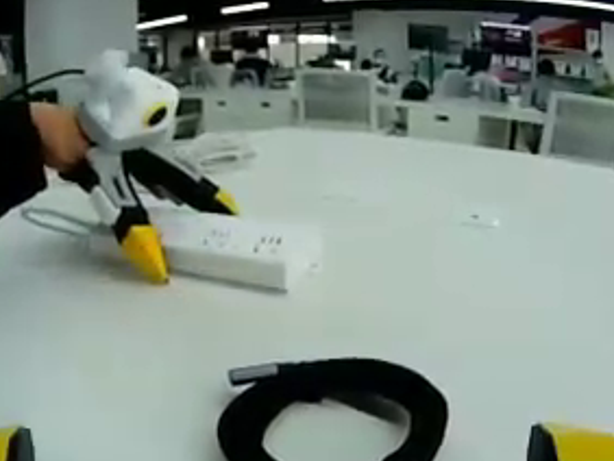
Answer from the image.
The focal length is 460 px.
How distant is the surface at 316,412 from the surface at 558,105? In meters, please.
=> 1.986 meters
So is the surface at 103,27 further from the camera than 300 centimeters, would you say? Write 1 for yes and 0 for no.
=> 1
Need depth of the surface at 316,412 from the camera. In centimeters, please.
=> 21.7 centimeters
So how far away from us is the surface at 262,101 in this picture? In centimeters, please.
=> 306.9 centimeters
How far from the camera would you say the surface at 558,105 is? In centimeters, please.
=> 174.6 centimeters
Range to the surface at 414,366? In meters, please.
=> 0.263 meters
